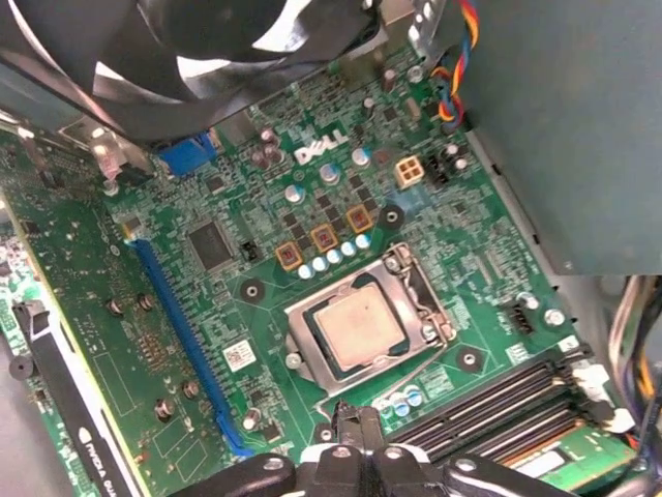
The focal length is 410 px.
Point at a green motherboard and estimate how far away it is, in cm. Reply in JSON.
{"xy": [242, 232], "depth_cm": 19.7}
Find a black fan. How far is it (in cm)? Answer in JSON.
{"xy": [56, 41], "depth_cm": 9.4}
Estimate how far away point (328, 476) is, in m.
0.097
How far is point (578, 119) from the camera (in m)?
0.131
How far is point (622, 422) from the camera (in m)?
0.166
